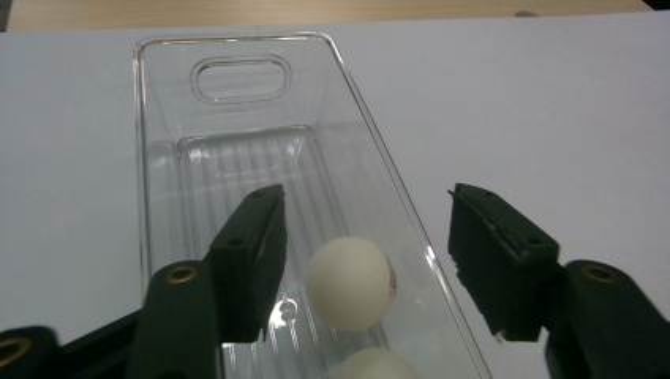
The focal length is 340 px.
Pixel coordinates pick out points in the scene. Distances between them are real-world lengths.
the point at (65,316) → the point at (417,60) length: 12.2 in
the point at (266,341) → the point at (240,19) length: 11.3 in
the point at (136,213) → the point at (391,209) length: 6.0 in
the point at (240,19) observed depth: 12.8 in
